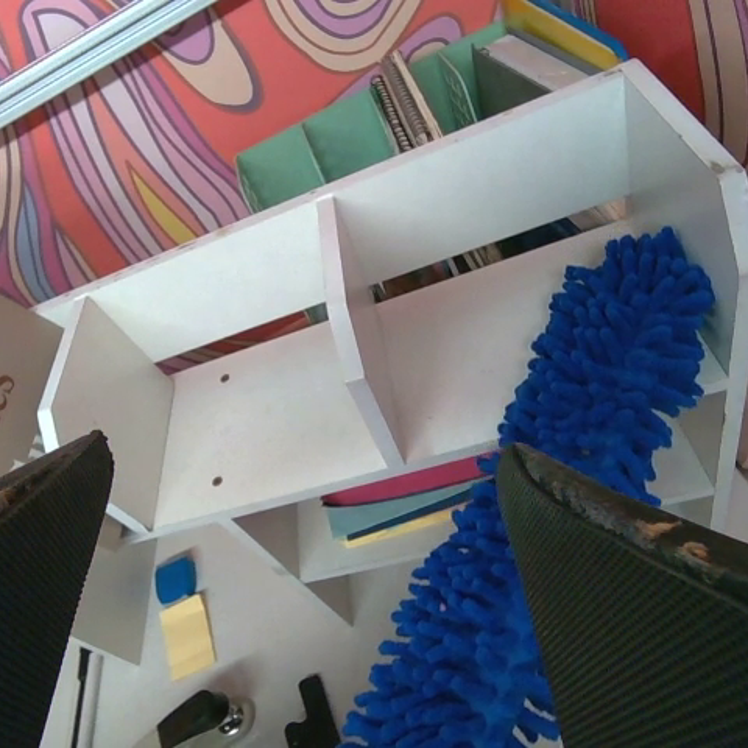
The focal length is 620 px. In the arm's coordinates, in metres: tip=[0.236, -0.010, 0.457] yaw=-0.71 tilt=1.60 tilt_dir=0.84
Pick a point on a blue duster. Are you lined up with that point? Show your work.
Blue duster: at (458, 681)
Going straight down, the gripper lands at: (472, 667)
Offset right in the picture ~ -0.006 m
Offset up in the picture ~ -0.007 m
Picture right, in the arm's axes = (cos(yaw), sin(yaw)) = (cos(-0.71), sin(-0.71)) = (0.758, -0.652)
Picture up, in the arm's axes = (-sin(yaw), cos(yaw)) = (0.652, 0.758)
Move = offset right * picture right + offset up * picture up = -0.006 * (0.758, -0.652) + (-0.007) * (0.652, 0.758) = (-0.009, -0.001) m
Target = tip + move = (0.236, -0.010) + (-0.009, -0.001) = (0.227, -0.011) m
Distance to move = sqrt((-0.009)**2 + (-0.001)**2) = 0.009 m
Lined up (within 0.02 m)? 0.009 < 0.02, so yes
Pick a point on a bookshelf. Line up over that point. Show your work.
Bookshelf: at (237, 468)
Going straight down, the gripper lands at: (472, 667)
Offset right in the picture ~ -0.145 m
Offset up in the picture ~ 0.155 m
Picture right, in the arm's axes = (cos(yaw), sin(yaw)) = (cos(-0.71), sin(-0.71)) = (0.758, -0.652)
Picture up, in the arm's axes = (-sin(yaw), cos(yaw)) = (0.652, 0.758)
Move = offset right * picture right + offset up * picture up = -0.145 * (0.758, -0.652) + 0.155 * (0.652, 0.758) = (-0.009, 0.212) m
Target = tip + move = (0.236, -0.010) + (-0.009, 0.212) = (0.227, 0.202) m
Distance to move = sqrt((-0.009)**2 + 0.212**2) = 0.212 m
Lined up to begin with (within 0.02 m)? 0.212 >= 0.02, so no
